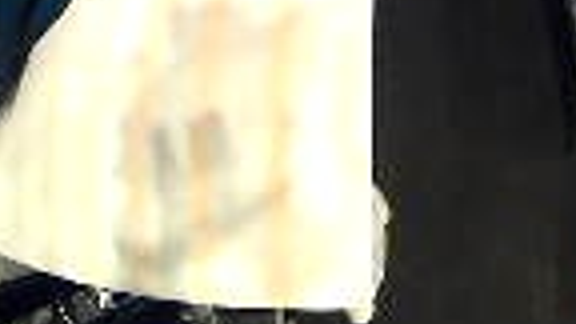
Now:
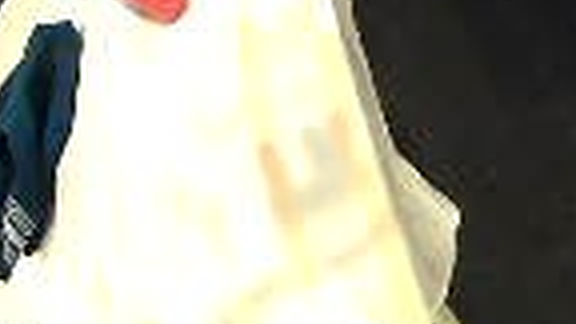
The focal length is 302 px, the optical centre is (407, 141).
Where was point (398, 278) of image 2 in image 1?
[358, 252]
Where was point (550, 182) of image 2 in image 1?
[474, 210]
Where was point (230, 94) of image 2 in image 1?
[254, 42]
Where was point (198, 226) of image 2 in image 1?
[181, 155]
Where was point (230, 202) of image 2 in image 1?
[223, 142]
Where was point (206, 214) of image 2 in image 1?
[193, 146]
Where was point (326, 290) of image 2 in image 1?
[291, 247]
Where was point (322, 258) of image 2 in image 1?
[297, 218]
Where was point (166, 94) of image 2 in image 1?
[186, 16]
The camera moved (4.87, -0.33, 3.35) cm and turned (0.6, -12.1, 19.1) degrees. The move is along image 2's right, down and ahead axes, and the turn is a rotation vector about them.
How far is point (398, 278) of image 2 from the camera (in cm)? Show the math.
Match in image 1: (358, 252)
Lens distortion: too large to triangulate
Depth by eye ~ 20.5 cm
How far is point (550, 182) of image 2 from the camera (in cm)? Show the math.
Match in image 1: (474, 210)
Lens distortion: too large to triangulate
Depth by eye ~ 85.9 cm
